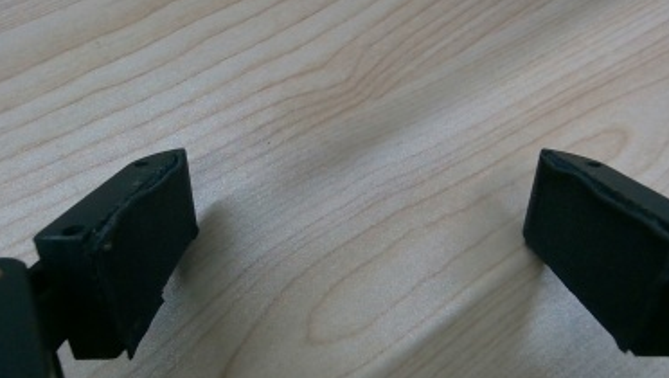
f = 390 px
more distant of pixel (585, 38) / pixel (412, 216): pixel (585, 38)
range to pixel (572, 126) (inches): 5.0
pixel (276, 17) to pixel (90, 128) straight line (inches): 2.9
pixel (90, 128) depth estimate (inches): 4.9
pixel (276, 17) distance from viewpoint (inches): 5.5
